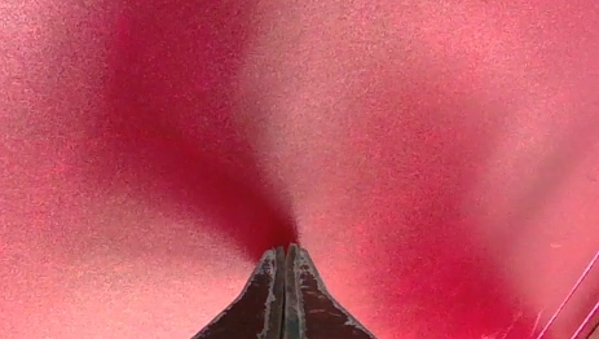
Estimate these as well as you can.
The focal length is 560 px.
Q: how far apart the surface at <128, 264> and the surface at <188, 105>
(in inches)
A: It comes to 1.8 in.
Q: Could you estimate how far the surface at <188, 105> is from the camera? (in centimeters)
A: It's 12.3 cm away.
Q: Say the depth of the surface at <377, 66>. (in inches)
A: The surface at <377, 66> sits about 5.3 in away.
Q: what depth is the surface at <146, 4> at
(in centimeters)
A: I'd estimate 11.1 cm.
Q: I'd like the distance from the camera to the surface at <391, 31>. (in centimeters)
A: I'd estimate 13.1 cm.
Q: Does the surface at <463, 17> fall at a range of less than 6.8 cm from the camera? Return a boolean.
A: False
